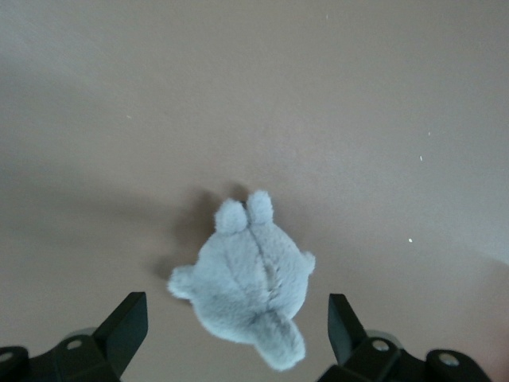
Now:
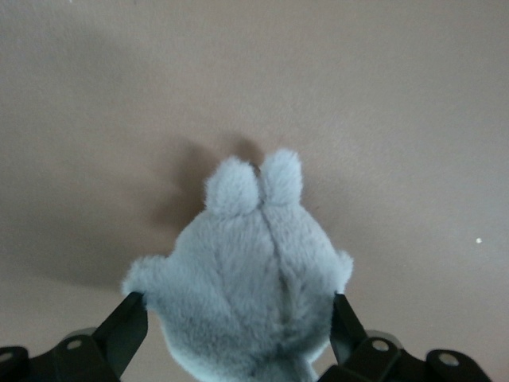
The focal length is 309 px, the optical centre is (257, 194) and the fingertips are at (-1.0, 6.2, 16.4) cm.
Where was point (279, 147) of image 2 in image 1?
[257, 189]
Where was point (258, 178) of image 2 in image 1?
[245, 209]
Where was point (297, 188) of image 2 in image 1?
[269, 213]
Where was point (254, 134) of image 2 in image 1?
[243, 181]
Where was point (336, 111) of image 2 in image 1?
[295, 162]
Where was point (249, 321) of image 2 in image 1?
[248, 290]
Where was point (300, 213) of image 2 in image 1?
[273, 228]
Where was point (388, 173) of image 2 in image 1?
[336, 199]
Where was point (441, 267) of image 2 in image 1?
[385, 261]
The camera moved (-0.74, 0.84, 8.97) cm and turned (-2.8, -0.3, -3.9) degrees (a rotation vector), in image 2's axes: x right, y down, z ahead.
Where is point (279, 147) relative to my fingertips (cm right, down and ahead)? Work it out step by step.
Match in image 1: (257, 189)
Lens distortion: small
Without the rotation = (257, 189) rotated by (2.8, 0.3, 3.9) degrees = (259, 174)
Parallax in y = 174 - 147 = 27 px
Pixels from centre = 174 - 194 = -20 px
Depth = (focal length · move down - pixels from centre · move ahead) / parallax = (309 · 0.84 - (-20) · 8.97) / 27 = (259.56 - (-179.4)) / 27 = 438.96 / 27 = 16.3 cm
Right of the camera = (x - centre x) · depth / focal length = (279 - 257) · 16.3 / 309 = 1.2 cm
Down from the camera = (y - centre y) · depth / focal length = (147 - 194) · 16.3 / 309 = -2.5 cm
From the fingertips = (right, down, depth) - fingertips = (1.2, -2.5, 16.3) - (-1.0, 6.2, 16.4) = (2.2, -8.7, -0.1) cm
Between the fingers? no
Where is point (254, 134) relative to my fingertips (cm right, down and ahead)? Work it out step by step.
Match in image 1: (243, 181)
Lens distortion: small
Without the rotation = (243, 181) rotated by (2.8, 0.3, 3.9) degrees = (246, 165)
Parallax in y = 165 - 134 = 31 px
Pixels from centre = 165 - 194 = -29 px
Depth = (focal length · move down - pixels from centre · move ahead) / parallax = (309 · 0.84 - (-29) · 8.97) / 31 = (259.56 - (-260.13)) / 31 = 519.69 / 31 = 16.8 cm
Right of the camera = (x - centre x) · depth / focal length = (254 - 257) · 16.8 / 309 = -0.2 cm
Down from the camera = (y - centre y) · depth / focal length = (134 - 194) · 16.8 / 309 = -3.3 cm
From the fingertips = (right, down, depth) - fingertips = (-0.2, -3.3, 16.8) - (-1.0, 6.2, 16.4) = (0.8, -9.5, 0.4) cm
Between the fingers? no
